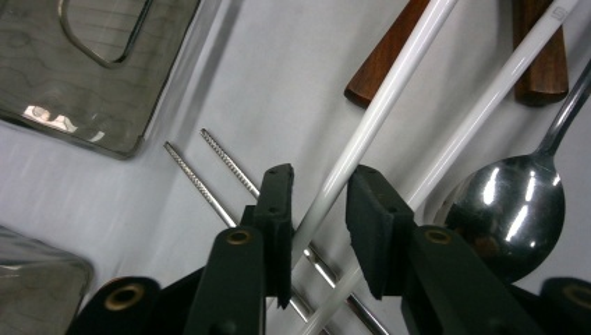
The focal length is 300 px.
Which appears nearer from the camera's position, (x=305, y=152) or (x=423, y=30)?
(x=423, y=30)

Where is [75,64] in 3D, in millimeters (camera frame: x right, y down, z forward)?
(-81, -38, 111)

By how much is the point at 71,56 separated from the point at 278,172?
8.7cm

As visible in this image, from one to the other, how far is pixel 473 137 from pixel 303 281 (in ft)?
0.305

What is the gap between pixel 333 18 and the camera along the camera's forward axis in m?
0.152

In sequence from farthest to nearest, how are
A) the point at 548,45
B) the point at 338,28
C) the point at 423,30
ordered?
the point at 338,28 → the point at 548,45 → the point at 423,30

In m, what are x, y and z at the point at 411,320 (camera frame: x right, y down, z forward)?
(0.026, 0.034, 0.068)

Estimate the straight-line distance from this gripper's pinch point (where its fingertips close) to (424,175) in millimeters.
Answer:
45

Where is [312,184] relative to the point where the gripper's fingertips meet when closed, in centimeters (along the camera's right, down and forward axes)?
(-0.2, 0.0, 2.0)

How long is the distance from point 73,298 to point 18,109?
85 millimetres

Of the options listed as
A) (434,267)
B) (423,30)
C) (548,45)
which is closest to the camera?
(434,267)

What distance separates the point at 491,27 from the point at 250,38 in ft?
0.377

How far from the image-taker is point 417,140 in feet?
0.428

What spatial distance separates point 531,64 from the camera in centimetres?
11.9

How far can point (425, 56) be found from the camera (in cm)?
13.9

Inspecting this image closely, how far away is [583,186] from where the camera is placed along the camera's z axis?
11.5cm

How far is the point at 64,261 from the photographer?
133 mm

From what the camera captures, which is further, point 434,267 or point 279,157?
point 279,157

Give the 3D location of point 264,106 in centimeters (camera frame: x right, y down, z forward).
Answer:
(-1.5, -3.0, 14.8)

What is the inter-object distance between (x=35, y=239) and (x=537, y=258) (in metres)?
0.222

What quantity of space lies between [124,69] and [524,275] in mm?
177

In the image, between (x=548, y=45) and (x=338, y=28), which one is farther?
(x=338, y=28)

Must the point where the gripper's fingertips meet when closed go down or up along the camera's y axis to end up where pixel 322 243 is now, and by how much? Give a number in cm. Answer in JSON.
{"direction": "down", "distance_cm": 2.4}

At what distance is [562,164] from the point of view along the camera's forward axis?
118 mm

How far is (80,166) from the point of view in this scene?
0.159 m

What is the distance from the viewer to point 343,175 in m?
0.088

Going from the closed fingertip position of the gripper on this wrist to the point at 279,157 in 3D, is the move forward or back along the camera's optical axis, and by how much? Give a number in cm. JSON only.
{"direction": "forward", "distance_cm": 2.7}
